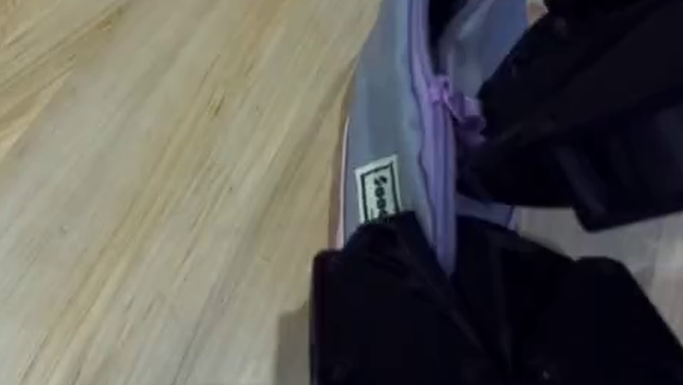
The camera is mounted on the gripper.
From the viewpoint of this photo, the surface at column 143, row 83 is 298 millimetres away.
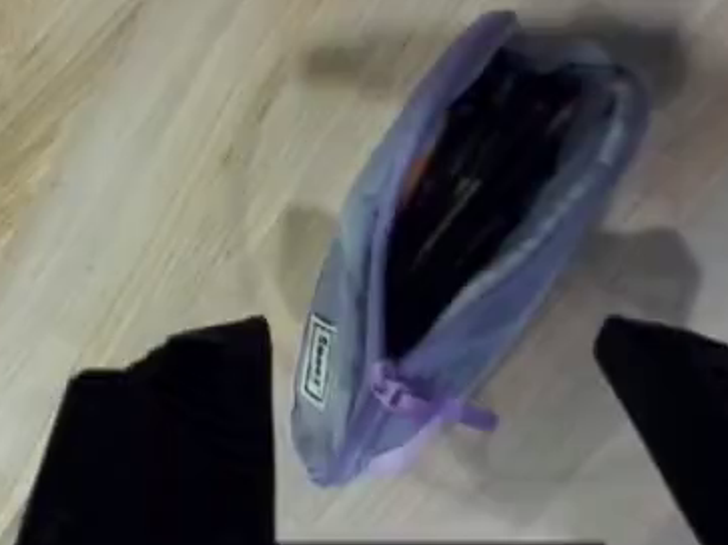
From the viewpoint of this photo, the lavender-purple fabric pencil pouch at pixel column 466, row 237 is 334 millimetres away.
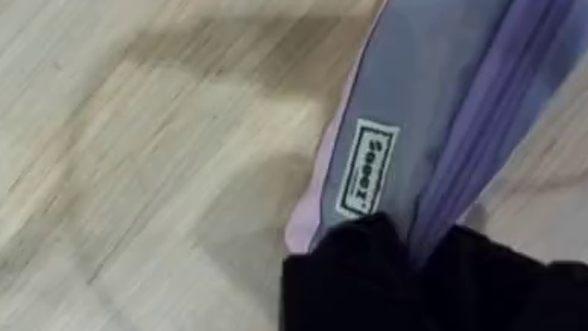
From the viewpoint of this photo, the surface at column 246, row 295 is 287 millimetres away.
